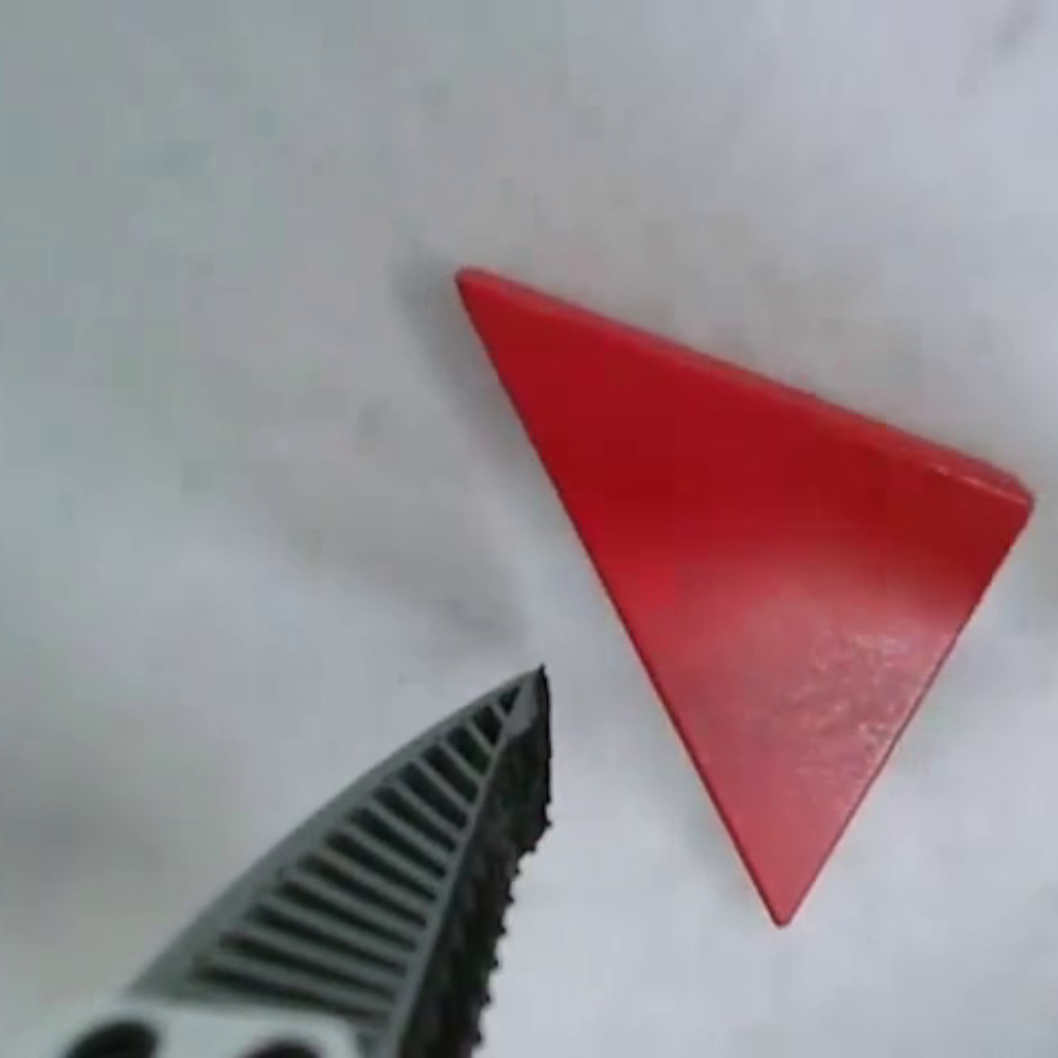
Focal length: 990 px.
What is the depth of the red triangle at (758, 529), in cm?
11.2
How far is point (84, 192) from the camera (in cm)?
10.7
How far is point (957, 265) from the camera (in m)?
0.111
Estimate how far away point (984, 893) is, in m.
0.143
